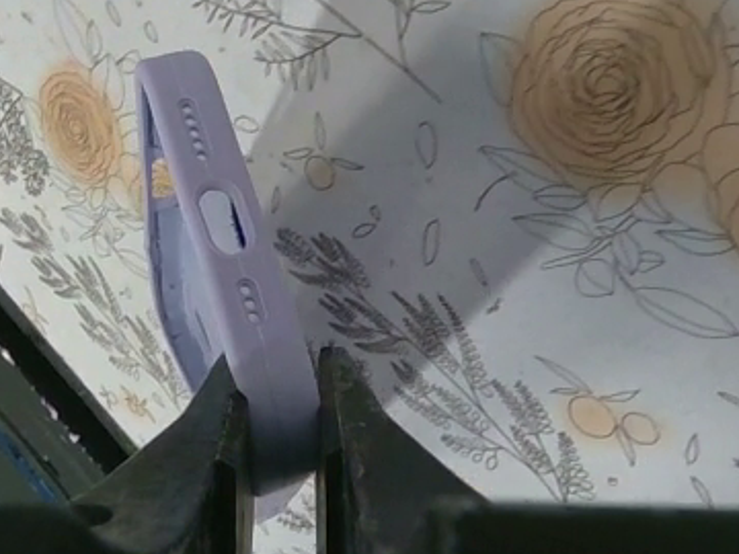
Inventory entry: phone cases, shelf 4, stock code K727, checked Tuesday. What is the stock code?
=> The stock code is K727.
Figure out whether the point at (659, 454) or the lavender case at (212, 200) is nearer the camera.
=> The lavender case at (212, 200).
Distance, the point at (662, 7) to the lavender case at (212, 200) (centimeters)?
=> 9 cm.
Depth comparison between the point at (261, 72) and the point at (419, 15): which is farther?
=> The point at (261, 72).
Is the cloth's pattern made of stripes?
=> No, it's flowers and leaves.
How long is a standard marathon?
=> A standard marathon is about 42.2 kilometres long.
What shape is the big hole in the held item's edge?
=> It is an elongated oval with rounded ends.
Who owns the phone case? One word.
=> Unknown
